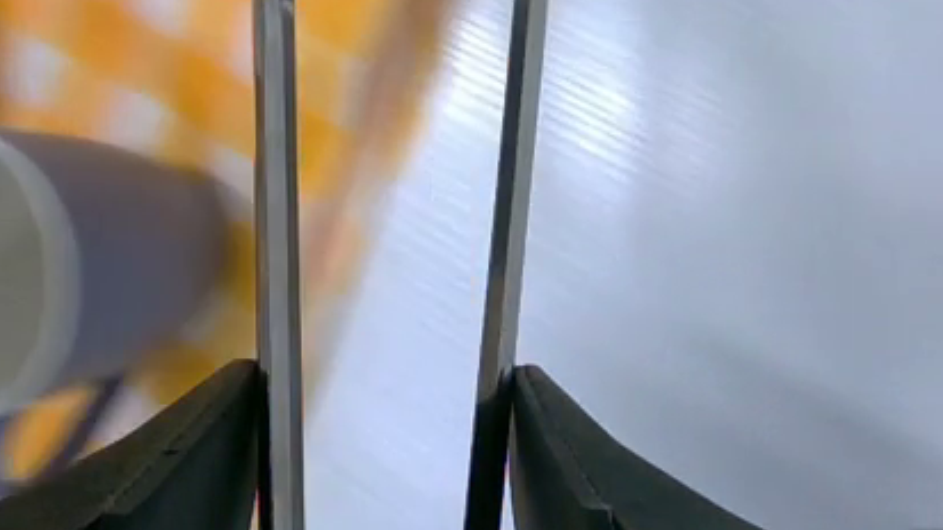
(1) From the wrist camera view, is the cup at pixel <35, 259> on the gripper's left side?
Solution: yes
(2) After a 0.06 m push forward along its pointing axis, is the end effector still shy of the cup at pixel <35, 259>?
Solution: yes
